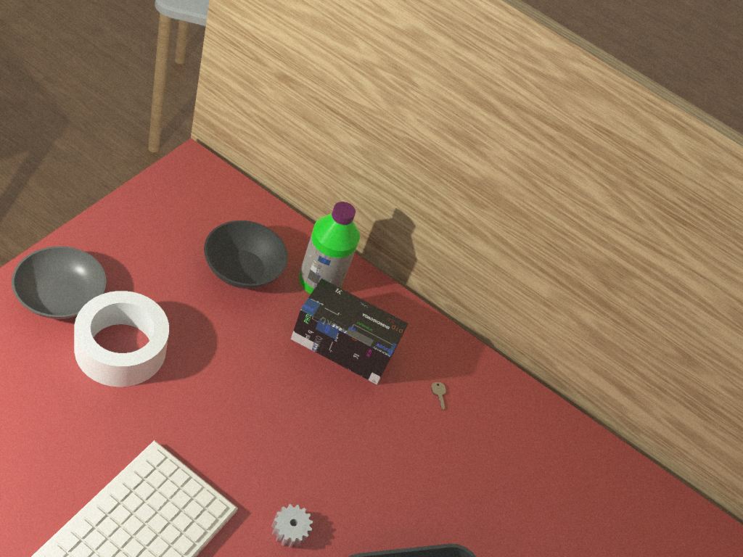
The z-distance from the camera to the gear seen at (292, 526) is 1.02 meters.
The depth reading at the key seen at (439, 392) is 1.21 meters.
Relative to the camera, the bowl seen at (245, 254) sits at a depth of 1.27 meters.
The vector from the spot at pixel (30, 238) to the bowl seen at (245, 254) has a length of 0.99 meters.
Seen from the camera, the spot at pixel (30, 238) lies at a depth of 2.05 meters.
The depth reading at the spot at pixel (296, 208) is 1.37 meters.
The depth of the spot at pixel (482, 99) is 1.06 meters.
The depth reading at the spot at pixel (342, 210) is 1.16 meters.
